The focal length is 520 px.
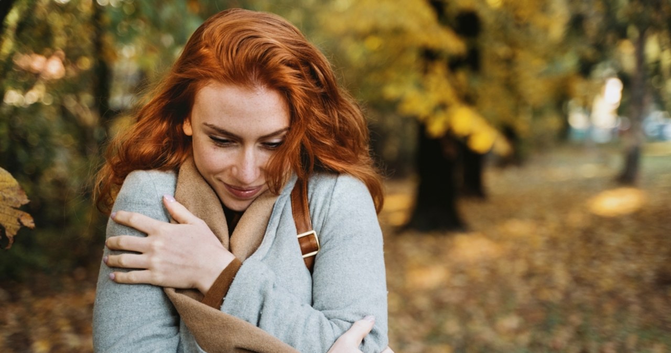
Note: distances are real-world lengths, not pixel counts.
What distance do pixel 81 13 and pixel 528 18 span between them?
5632 millimetres

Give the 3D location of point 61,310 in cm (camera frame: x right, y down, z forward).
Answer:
(-263, 129, 496)

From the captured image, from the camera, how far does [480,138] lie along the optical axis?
22.9 feet

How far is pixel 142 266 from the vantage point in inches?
59.6

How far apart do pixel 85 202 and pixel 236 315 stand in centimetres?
530

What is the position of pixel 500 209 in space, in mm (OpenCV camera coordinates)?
(3547, 705, 11141)

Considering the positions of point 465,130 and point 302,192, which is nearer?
point 302,192

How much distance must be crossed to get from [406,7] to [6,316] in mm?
5499

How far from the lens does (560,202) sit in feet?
35.7

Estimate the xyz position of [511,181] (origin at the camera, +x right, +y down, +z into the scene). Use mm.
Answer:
(5514, 173, 16234)

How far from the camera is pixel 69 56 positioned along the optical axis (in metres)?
4.92

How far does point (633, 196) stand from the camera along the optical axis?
10312 millimetres

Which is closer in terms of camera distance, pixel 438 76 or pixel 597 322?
pixel 597 322

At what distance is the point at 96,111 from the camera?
612 centimetres

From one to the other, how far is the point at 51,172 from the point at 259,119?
4947 millimetres

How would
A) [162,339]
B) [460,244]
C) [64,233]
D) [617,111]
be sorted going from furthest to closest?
[617,111]
[460,244]
[64,233]
[162,339]

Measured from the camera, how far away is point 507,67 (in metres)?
9.16

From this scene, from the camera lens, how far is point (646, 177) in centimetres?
1301

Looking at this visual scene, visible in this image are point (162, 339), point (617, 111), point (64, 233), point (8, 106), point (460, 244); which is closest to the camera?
point (162, 339)

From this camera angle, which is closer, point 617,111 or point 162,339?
point 162,339

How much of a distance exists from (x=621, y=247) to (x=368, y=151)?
20.1 ft

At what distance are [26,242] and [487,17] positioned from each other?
713 cm

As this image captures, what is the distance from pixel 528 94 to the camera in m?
9.91
